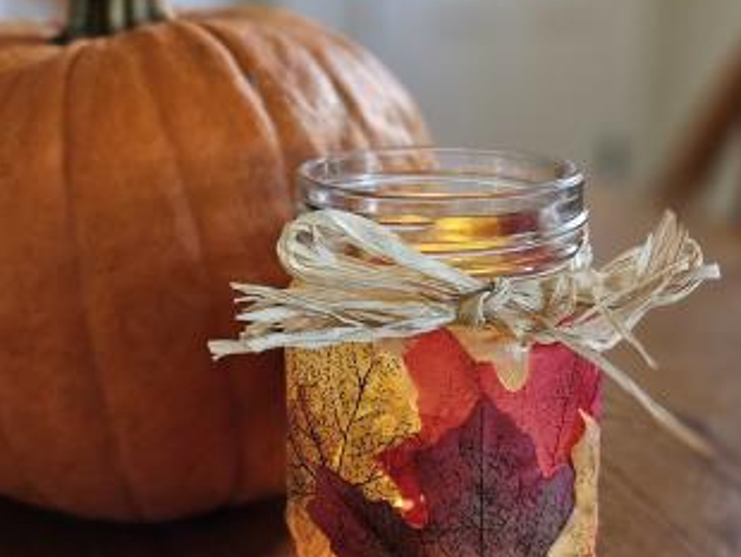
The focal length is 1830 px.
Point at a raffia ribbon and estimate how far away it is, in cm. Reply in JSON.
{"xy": [448, 297], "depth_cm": 41.5}
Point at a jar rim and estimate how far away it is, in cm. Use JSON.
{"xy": [460, 202], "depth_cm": 43.8}
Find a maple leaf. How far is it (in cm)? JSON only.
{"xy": [450, 551], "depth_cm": 43.5}
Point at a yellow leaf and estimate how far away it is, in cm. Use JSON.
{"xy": [582, 515], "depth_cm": 45.4}
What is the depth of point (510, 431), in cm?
43.2
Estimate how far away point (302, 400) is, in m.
0.445
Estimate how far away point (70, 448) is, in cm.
51.2
